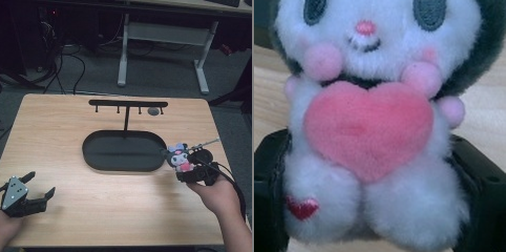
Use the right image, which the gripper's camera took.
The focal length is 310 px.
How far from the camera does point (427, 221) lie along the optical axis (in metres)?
0.067

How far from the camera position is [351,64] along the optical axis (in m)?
0.070

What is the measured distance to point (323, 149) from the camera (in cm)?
6.6

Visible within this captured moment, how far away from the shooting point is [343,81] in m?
0.071

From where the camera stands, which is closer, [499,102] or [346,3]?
[346,3]

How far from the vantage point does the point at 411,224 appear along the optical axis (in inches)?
2.61

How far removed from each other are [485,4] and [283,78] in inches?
6.18

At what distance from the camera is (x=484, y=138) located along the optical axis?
21.0 cm

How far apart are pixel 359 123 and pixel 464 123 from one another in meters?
0.158

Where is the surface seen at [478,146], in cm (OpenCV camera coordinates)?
(6.2, 1.4, 20.8)

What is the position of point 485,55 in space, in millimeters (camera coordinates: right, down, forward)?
(24, -16, 75)

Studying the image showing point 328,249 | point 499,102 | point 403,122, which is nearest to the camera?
point 403,122

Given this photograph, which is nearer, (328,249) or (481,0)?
(481,0)

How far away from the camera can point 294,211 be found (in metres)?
0.069

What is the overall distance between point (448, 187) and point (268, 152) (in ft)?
0.158

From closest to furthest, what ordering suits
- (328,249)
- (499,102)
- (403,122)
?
(403,122), (328,249), (499,102)

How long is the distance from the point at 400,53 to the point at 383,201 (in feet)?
0.107

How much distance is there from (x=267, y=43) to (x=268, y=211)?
6.10 inches

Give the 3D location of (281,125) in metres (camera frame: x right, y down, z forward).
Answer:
(-0.065, -0.001, 0.196)

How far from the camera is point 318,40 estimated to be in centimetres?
7.0

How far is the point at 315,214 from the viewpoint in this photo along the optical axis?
67mm

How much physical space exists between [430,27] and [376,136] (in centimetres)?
2.6

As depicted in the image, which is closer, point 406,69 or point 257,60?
point 406,69
